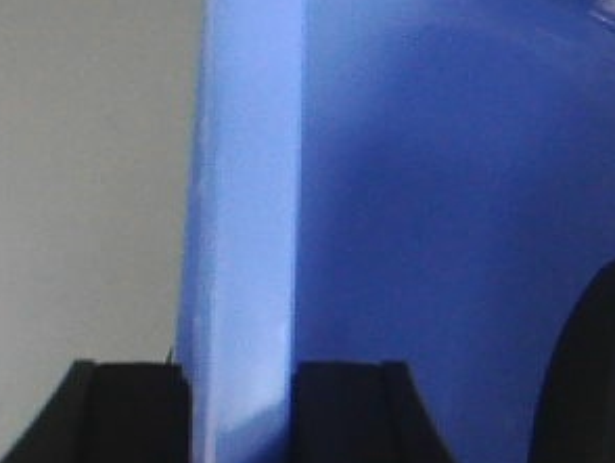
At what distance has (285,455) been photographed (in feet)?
0.323

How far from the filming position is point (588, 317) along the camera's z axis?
236 millimetres

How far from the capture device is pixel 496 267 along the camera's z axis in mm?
220

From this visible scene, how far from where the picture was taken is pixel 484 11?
0.213 metres

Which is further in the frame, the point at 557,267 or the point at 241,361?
the point at 557,267

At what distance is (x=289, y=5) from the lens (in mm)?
121

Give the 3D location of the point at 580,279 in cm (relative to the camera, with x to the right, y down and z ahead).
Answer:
(6.2, 1.1, 24.3)

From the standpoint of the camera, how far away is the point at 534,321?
0.760ft

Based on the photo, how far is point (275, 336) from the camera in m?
0.108

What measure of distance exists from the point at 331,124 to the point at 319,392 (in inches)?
3.98

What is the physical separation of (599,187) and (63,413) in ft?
0.581

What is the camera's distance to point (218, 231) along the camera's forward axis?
0.376 feet

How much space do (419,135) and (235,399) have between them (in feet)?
0.377

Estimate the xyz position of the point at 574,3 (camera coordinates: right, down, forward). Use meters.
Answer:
(0.057, -0.049, 0.223)

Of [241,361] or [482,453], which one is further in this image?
[482,453]

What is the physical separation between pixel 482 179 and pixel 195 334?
0.122 metres

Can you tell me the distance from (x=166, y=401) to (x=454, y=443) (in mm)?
127

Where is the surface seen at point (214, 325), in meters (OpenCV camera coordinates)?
(-0.010, 0.010, 0.107)

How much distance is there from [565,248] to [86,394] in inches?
6.33

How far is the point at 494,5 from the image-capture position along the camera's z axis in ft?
0.704
